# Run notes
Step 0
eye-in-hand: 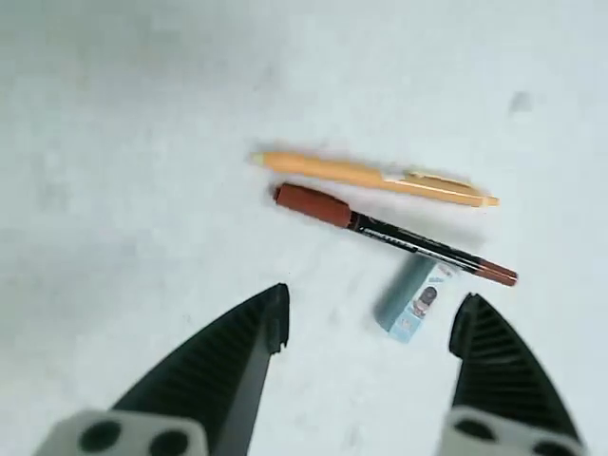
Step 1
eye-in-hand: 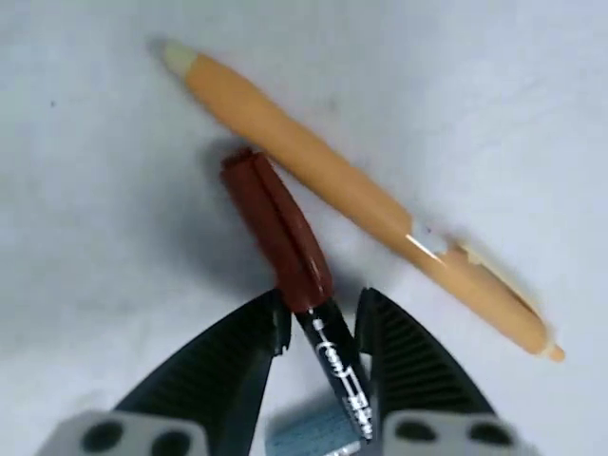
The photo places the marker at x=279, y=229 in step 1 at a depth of 0.120m.
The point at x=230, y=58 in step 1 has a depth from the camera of 0.106m.
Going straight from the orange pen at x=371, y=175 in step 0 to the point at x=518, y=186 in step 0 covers 0.105m.
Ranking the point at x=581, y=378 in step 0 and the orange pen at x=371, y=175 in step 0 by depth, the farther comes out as the point at x=581, y=378 in step 0.
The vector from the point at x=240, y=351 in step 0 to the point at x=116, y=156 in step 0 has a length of 0.149m.
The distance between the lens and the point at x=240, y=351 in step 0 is 0.102m.
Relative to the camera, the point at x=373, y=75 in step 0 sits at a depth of 0.240m.
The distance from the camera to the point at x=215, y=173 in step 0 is 0.225m.
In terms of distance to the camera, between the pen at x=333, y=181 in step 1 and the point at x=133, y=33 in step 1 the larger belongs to the pen at x=333, y=181 in step 1.
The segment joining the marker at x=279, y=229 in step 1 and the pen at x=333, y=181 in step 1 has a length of 0.020m.
